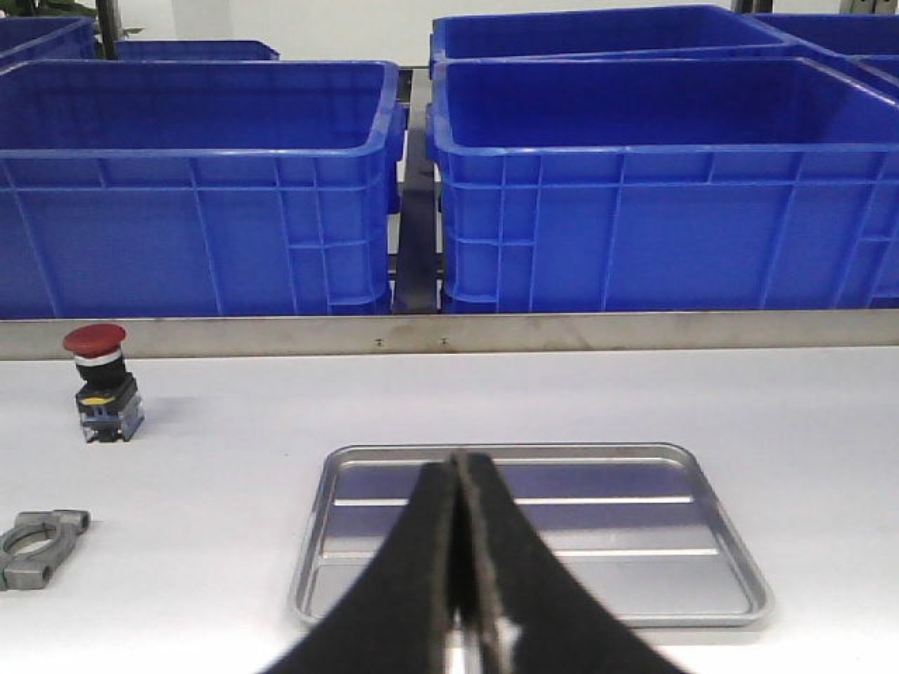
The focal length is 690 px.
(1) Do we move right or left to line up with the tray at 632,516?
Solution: right
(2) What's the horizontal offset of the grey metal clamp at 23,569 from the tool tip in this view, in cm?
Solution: left by 22.1cm
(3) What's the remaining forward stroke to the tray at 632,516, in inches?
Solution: 9.6in
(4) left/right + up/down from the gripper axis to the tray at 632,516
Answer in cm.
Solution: right by 10.5cm, down by 17.8cm
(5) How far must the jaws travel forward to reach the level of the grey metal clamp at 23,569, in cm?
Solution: 19.0cm
